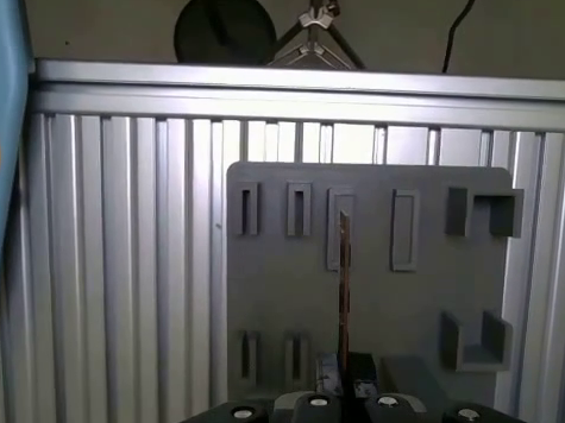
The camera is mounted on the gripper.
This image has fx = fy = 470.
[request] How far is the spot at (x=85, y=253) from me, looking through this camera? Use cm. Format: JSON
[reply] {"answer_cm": 35.1}
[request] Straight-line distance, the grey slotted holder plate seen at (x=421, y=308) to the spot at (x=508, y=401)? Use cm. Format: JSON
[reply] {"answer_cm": 10.8}
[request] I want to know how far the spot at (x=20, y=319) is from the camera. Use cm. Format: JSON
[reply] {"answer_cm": 35.5}
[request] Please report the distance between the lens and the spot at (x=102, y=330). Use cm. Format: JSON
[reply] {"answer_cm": 35.4}
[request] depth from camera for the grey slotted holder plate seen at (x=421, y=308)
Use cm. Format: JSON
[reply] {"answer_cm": 34.2}
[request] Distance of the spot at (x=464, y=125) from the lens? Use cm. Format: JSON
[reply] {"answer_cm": 34.0}
